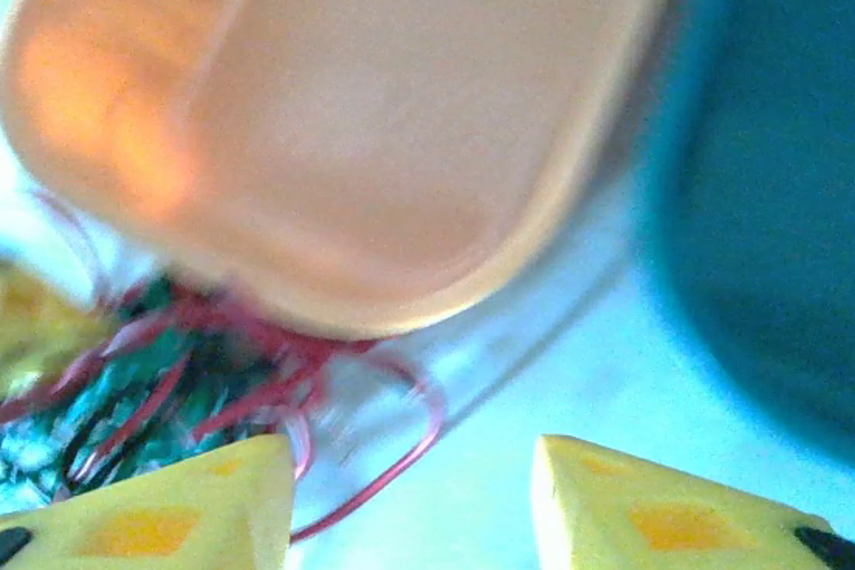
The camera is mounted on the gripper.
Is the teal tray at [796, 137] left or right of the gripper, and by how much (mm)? It's 114 mm to the right.
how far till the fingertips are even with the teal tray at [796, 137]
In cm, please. About 10.4 cm along the axis.
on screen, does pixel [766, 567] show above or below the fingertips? Pixel [766, 567] appears below the fingertips in the 2D image.
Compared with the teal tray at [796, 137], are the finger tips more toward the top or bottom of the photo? The finger tips are closer to the bottom edge than the teal tray at [796, 137].
